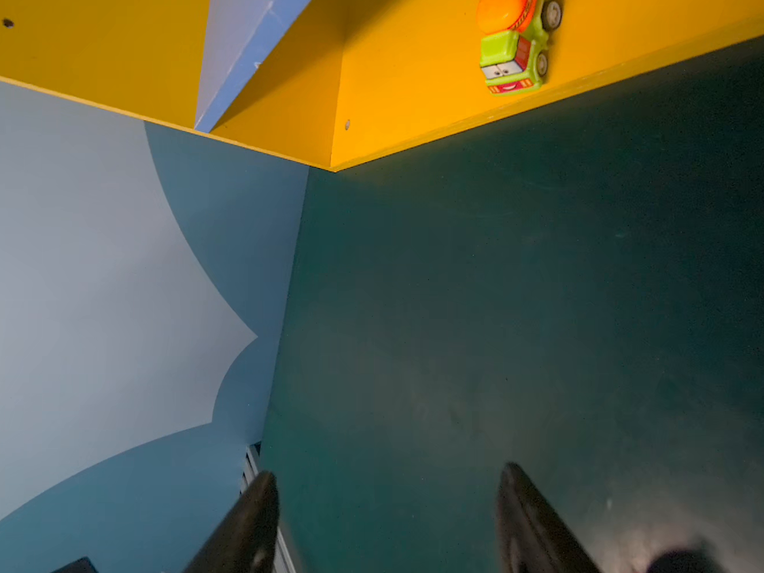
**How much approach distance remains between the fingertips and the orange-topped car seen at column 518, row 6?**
15.2 cm

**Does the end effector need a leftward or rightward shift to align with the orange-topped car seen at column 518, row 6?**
right

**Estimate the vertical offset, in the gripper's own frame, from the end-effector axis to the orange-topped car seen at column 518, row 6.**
up 11.2 cm

